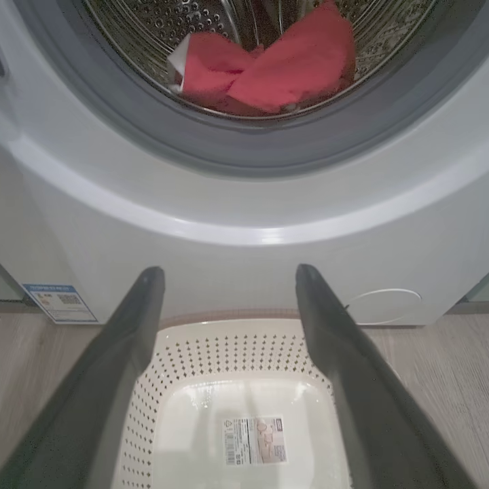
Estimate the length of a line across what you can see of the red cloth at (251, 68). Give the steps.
Real span ≈ 16.8 cm
Endpoints: (183, 85), (353, 44)
Span in the image = √((353 - 183)² + (85 - 44)²) = 175 px
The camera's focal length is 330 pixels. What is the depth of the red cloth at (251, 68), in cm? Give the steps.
Depth = focal length × real span / span in the image = 330 × 16.8 / 175 = 31.7 cm
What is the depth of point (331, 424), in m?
0.481
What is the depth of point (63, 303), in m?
0.492
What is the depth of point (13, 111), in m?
0.273
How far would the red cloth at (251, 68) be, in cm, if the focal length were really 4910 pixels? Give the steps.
Depth = focal length × real span / span in the image = 4910 × 16.8 / 175 = 471.4 cm
